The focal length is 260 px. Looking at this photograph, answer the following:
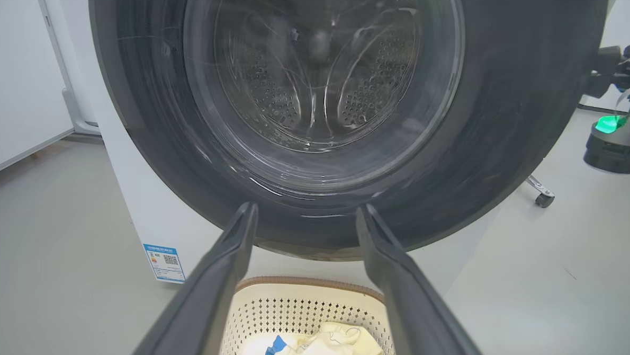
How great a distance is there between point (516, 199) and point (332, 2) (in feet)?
3.501

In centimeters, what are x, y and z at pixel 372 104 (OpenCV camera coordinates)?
(7.7, -9.9, 35.4)

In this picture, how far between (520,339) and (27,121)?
4.914 ft

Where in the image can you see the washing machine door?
(496, 120)

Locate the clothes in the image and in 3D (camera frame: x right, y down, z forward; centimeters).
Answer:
[332,348], at (2.4, 23.5, 35.8)

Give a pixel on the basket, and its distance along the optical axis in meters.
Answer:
(306, 311), 0.465 meters

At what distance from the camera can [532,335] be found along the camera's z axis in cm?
54.2

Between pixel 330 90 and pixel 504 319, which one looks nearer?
pixel 330 90

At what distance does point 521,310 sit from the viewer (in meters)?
0.593

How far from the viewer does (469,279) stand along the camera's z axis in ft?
2.140

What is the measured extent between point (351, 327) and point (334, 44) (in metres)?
0.439

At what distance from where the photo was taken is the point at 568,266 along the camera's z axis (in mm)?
724

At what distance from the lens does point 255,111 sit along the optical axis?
35.9 centimetres

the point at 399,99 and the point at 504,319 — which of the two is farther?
the point at 504,319

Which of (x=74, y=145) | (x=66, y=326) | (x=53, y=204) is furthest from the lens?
(x=74, y=145)

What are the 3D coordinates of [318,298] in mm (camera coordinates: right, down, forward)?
(5, 207, 450)

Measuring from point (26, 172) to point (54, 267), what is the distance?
1.761ft

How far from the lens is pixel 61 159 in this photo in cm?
90.2

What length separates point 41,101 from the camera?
0.819 metres

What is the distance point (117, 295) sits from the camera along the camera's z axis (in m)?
0.512
